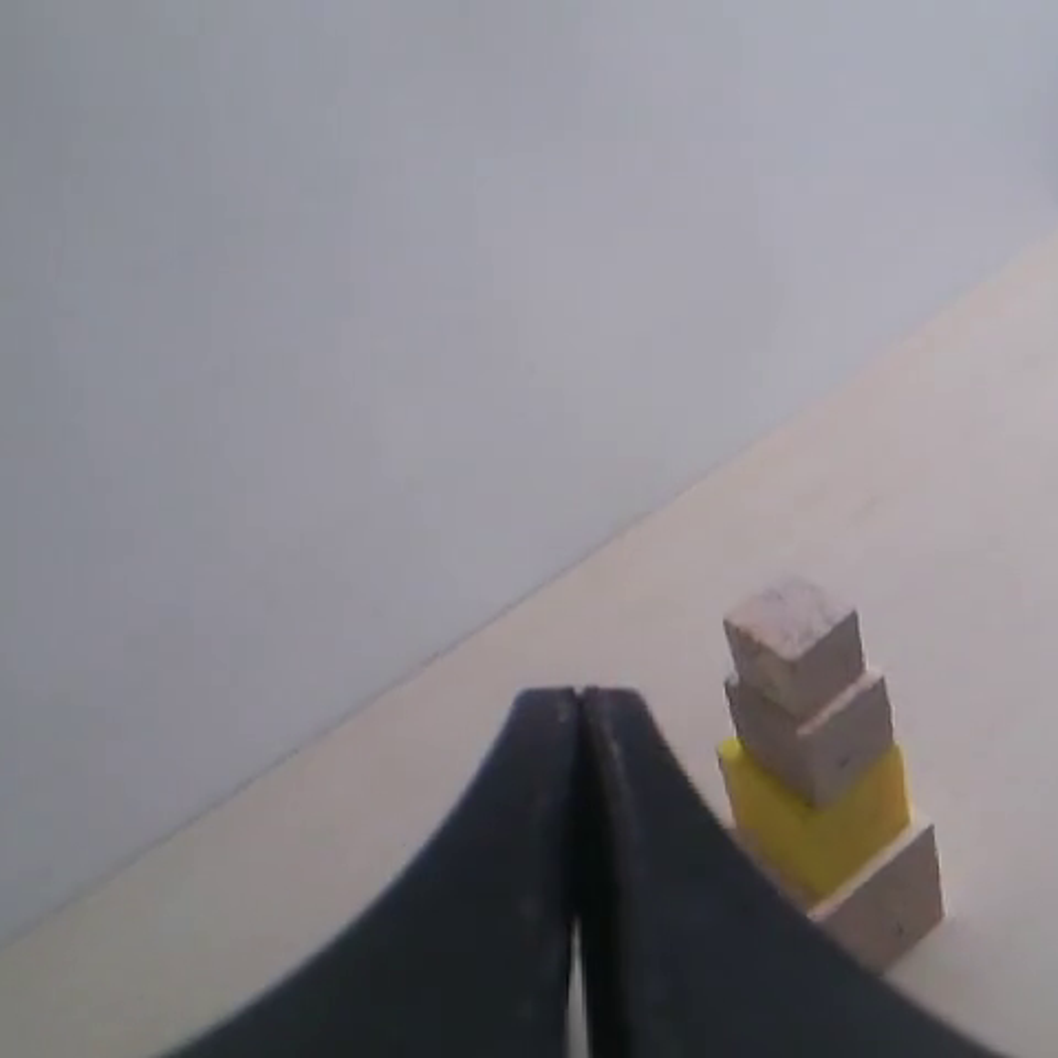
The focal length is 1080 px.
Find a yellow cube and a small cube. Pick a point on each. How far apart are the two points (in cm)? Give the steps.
Yellow cube: at (814, 847), depth ≈ 48.1 cm
Small cube: at (794, 638), depth ≈ 43.4 cm
Offset across the image ≈ 10.1 cm
Depth offset = 48.1 − 43.4 = 4.7 cm
Total distance = √(offset across the image² + depth offset²) = √(10.1² + 4.7²) = 11.1 cm
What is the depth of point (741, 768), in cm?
49.6
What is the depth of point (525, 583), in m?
0.847
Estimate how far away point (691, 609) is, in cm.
79.1
